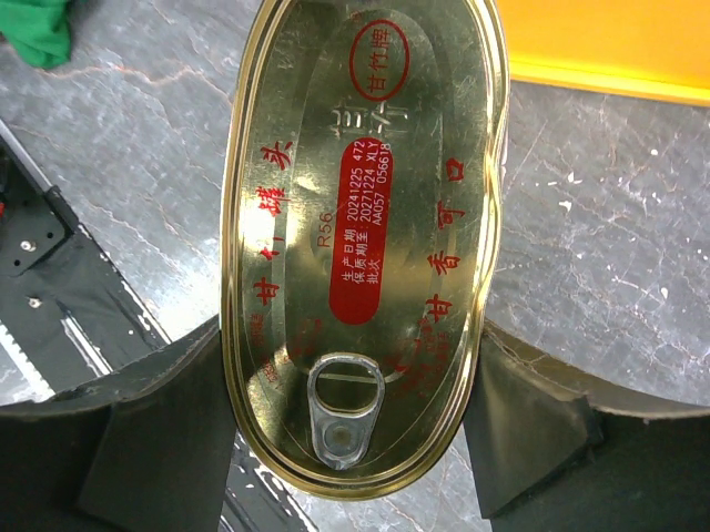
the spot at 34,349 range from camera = 15.7 inches
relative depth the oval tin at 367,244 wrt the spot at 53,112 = -12.0 inches
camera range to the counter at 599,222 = 14.9 inches
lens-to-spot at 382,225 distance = 4.4 inches
